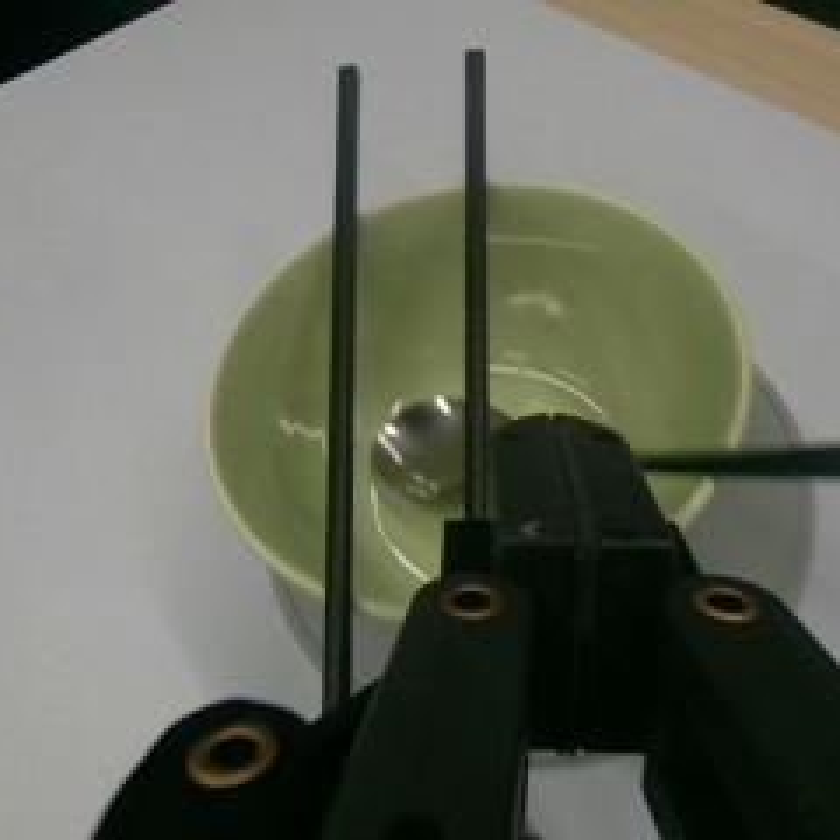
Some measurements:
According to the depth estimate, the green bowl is 21.3 cm from the camera.
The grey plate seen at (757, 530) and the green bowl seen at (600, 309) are 7.5 cm apart.
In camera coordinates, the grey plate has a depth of 21.0 cm.
